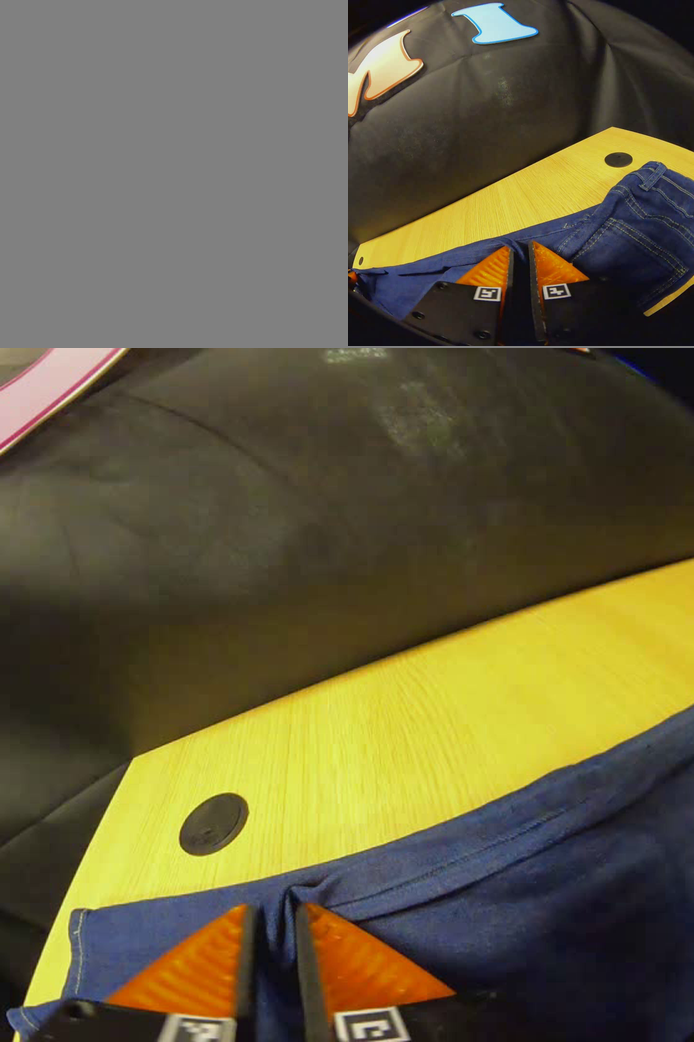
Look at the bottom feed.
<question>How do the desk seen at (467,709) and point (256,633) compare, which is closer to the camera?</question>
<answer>the desk seen at (467,709)</answer>
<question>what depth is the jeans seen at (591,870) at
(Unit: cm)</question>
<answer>11.7 centimetres</answer>
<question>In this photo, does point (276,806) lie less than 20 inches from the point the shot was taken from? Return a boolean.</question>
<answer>true</answer>
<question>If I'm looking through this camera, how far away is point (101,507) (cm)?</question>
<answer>20.9 centimetres</answer>
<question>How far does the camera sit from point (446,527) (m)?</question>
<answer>0.266 metres</answer>
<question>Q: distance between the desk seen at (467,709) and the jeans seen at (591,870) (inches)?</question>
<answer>5.6 inches</answer>
